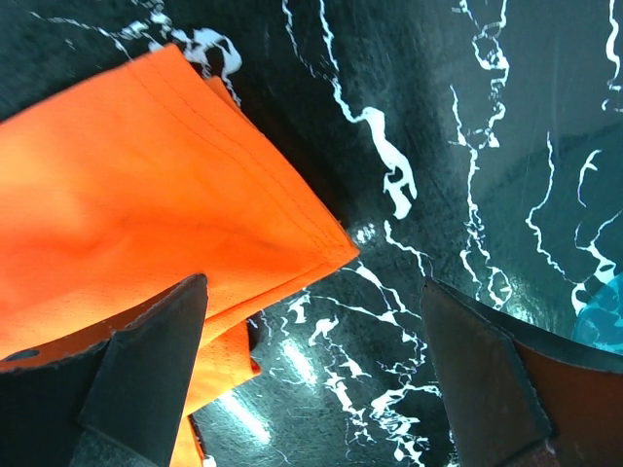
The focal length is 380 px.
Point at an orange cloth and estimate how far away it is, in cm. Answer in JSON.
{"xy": [141, 184], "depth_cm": 14.3}
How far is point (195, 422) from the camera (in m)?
0.240
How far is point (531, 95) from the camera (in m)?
0.148
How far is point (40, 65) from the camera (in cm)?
13.1
